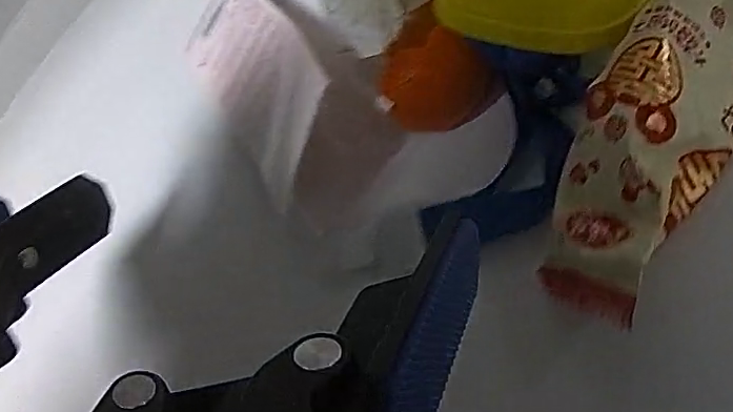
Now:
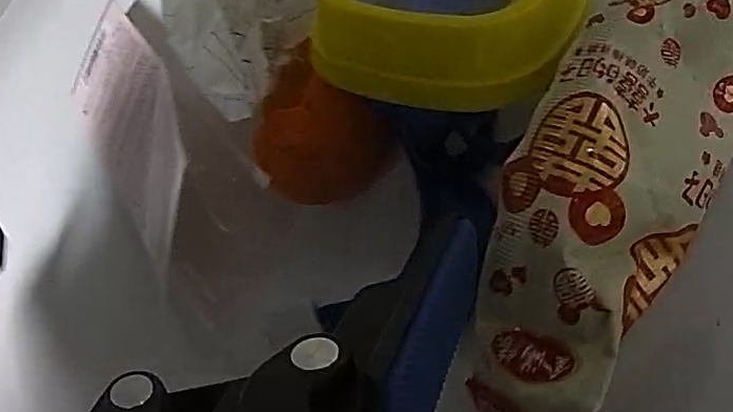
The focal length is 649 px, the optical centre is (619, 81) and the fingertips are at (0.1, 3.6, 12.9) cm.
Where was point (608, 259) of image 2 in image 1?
[662, 158]
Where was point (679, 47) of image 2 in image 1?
[725, 14]
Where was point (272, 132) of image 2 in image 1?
[397, 68]
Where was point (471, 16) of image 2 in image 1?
out of view
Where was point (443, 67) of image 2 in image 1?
[542, 19]
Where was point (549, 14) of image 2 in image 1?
out of view
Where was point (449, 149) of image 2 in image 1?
[538, 93]
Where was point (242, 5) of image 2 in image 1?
out of view
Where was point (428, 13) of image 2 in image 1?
out of view
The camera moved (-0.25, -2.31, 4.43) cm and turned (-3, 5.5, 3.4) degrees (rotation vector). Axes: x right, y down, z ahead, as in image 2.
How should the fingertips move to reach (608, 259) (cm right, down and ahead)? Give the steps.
In image 1: (662, 158)
Lens distortion: small
Corrected for the turn = (662, 158) rotated by (3, -5.5, -3.4) degrees = (603, 123)
Parallax in y = 123 − 259 = -136 px
Pixels from centre = 123 − 81 = 42 px
Depth = (focal length × move down − pixels from centre × move ahead) / parallax = (649 × (-2.31) − 42 × 4.43) / (-136) = (-1499.19 − 186.06) / (-136) = -1685.25 / (-136) = 12.4 cm
Right of the camera = (x − centre x) × depth / focal length = (608 − 619) × 12.4 / 649 = -0.2 cm
Down from the camera = (y − centre y) × depth / focal length = (259 − 81) × 12.4 / 649 = 3.4 cm
Offset = (right, down, depth) − fingertips = (-0.2, 3.4, 12.4) − (0.1, 3.6, 12.9) = (-0.3, -0.2, -0.5) cm
Between the fingers? yes
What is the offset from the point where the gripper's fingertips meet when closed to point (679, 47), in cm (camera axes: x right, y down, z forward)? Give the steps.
In image 1: (725, 14)
Lens distortion: small
Corrected for the turn = (725, 14) rotated by (3, -5.5, -3.4) degrees = (657, -24)
Parallax in y = -24 − 47 = -71 px
Pixels from centre = -24 − 81 = -105 px
Depth = (focal length × move down − pixels from centre × move ahead) / parallax = (649 × (-2.31) − (-105) × 4.43) / (-71) = (-1499.19 − (-465.15)) / (-71) = -1034.04 / (-71) = 14.6 cm
Right of the camera = (x − centre x) × depth / focal length = (679 − 619) × 14.6 / 649 = 1.3 cm
Down from the camera = (y − centre y) × depth / focal length = (47 − 81) × 14.6 / 649 = -0.8 cm
Offset = (right, down, depth) − fingertips = (1.3, -0.8, 14.6) − (0.1, 3.6, 12.9) = (1.2, -4.4, 1.7) cm
Between the fingers? no
